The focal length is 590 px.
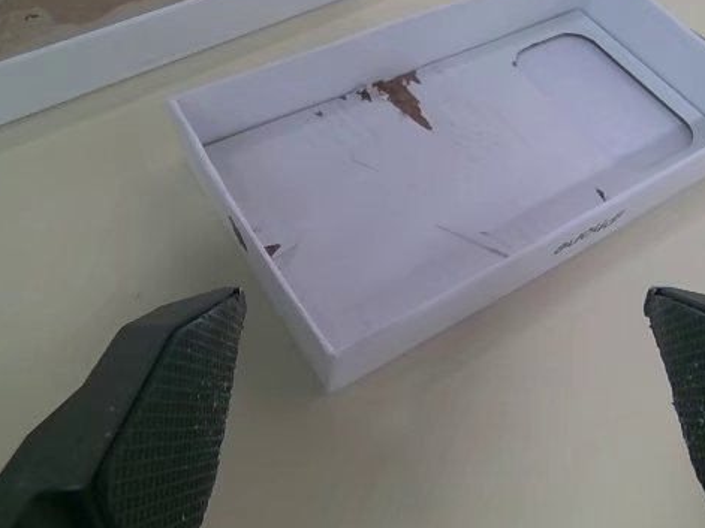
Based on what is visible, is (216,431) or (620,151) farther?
(620,151)

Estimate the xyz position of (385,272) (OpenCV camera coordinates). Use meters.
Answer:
(0.011, 0.003, 0.185)

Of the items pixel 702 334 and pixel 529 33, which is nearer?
pixel 702 334

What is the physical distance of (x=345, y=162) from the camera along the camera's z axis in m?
0.21

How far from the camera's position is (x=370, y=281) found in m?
0.18

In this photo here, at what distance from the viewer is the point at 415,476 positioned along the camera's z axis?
0.15m

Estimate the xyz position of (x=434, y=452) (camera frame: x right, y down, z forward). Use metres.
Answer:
(0.022, 0.050, 0.156)

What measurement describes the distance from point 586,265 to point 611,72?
104 mm

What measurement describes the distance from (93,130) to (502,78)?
15.8 cm

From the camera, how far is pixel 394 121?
222 mm

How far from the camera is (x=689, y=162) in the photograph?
19.4cm

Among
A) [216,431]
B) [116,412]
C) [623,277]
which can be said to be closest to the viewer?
[116,412]

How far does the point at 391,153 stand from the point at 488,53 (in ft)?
0.25

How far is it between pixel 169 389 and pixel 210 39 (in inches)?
7.70

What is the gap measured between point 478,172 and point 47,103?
154 millimetres

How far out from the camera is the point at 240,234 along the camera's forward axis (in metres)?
0.17

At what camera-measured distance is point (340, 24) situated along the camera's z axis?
0.835 feet

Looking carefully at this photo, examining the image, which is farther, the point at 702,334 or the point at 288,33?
the point at 288,33

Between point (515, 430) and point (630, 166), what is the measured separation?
118mm

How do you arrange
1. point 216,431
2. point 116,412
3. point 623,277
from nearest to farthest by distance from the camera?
1. point 116,412
2. point 216,431
3. point 623,277

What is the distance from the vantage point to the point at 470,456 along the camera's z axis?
6.14 inches

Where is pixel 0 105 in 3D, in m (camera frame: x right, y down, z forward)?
(-0.117, -0.053, 0.205)

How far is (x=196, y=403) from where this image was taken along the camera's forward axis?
0.08 meters
